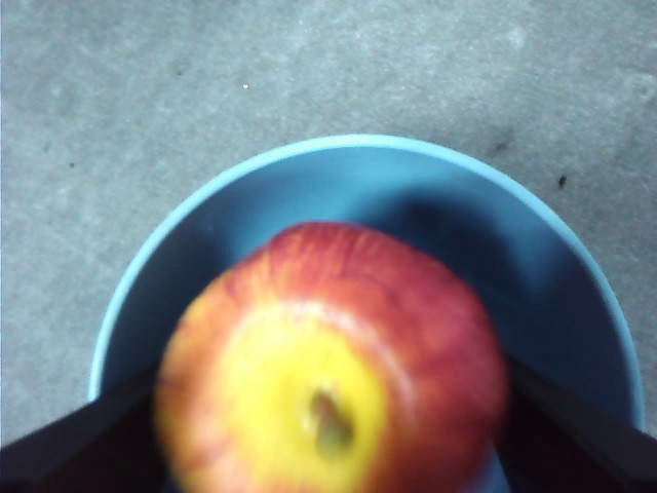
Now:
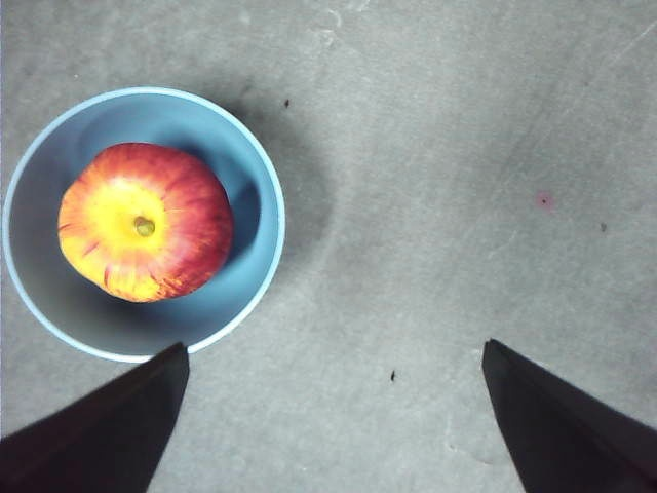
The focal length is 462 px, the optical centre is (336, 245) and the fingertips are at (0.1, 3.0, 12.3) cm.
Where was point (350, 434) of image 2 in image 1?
out of view
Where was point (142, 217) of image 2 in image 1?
[330, 400]
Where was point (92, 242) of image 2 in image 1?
[219, 441]
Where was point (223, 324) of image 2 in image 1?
out of view
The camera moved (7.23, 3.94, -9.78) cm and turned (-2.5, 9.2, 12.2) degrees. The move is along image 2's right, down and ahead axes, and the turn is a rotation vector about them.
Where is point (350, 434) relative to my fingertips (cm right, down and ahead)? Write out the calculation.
Same point in image 1: out of view, so can't triangulate
Depth ≈ 25.3 cm
Right of the camera = (x - centre x) × depth / focal length = (350 - 336) × 25.3 / 462 = 0.8 cm
Down from the camera = (y - centre y) × depth / focal length = (434 - 245) × 25.3 / 462 = 10.3 cm
From the fingertips = (right, down, depth) - fingertips = (0.8, 10.3, 25.3) - (0.1, 3.0, 12.3) = (0.7, 7.3, 13.0) cm
Would the fingertips close on that exact spot? no
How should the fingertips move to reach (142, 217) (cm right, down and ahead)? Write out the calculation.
Same point in image 1: (330, 400)
Lens distortion: small
Corrected for the turn = (330, 400) rotated by (2.5, -9.2, -12.2) degrees = (287, 385)
Shift in y = 385 - 217 = 168 px
Pixels from centre = 385 - 245 = 140 px
Depth = (focal length × move down - pixels from centre × move ahead) / shift = (462 × 3.94 - 140 × (-9.78)) / 168 = (1820.28 - (-1369.2)) / 168 = 3189.48 / 168 = 19.0 cm
Right of the camera = (x - centre x) × depth / focal length = (142 - 336) × 19.0 / 462 = -8.0 cm
Down from the camera = (y - centre y) × depth / focal length = (217 - 245) × 19.0 / 462 = -1.2 cm
From the fingertips = (right, down, depth) - fingertips = (-8.0, -1.2, 19.0) - (0.1, 3.0, 12.3) = (-8.1, -4.2, 6.7) cm
Would the fingertips close on that exact spot? no
